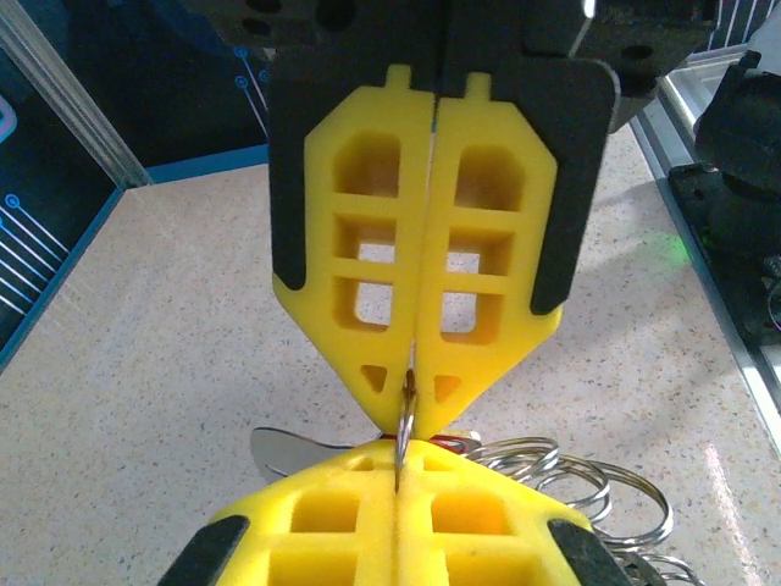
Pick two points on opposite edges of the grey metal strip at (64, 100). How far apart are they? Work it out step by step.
Actual size ≈ 4.9 cm
Edges: (54, 109), (82, 87)
Size in pixels = √((82 - 54)² + (109 - 87)²) = 36 px
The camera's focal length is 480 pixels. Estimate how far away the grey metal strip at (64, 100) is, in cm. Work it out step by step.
Depth = focal length · actual size / size in pixels = 480 · 4.9 / 36 = 65.3 cm
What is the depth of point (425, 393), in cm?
8.8
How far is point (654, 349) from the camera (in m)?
0.350
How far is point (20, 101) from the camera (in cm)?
61.7
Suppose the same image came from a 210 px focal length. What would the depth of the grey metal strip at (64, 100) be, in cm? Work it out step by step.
Depth = focal length · actual size / size in pixels = 210 · 4.9 / 36 = 28.6 cm
